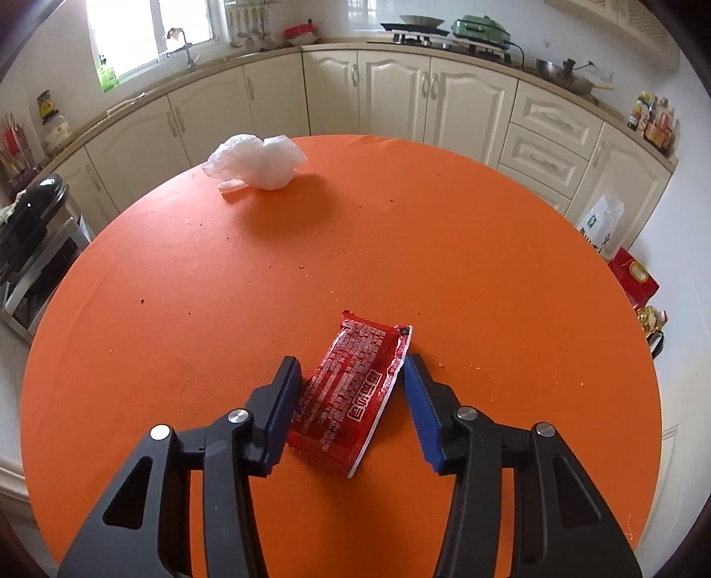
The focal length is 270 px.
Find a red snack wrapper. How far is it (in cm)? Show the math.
Position in the image: (351, 396)
Edges: (312, 374), (386, 405)
Span in the image = sqrt((386 - 312)^2 + (405 - 374)^2) = 80 px
Physical span: about 3.4 cm
Depth = focal length * physical span / span in the image = 270 * 3.4 / 80 = 11.5 cm
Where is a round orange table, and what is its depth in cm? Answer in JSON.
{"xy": [489, 249], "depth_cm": 16.4}
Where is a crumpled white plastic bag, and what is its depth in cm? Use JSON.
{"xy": [258, 162], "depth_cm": 18.7}
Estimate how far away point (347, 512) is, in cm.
8.4
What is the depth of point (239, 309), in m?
0.143
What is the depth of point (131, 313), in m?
0.144
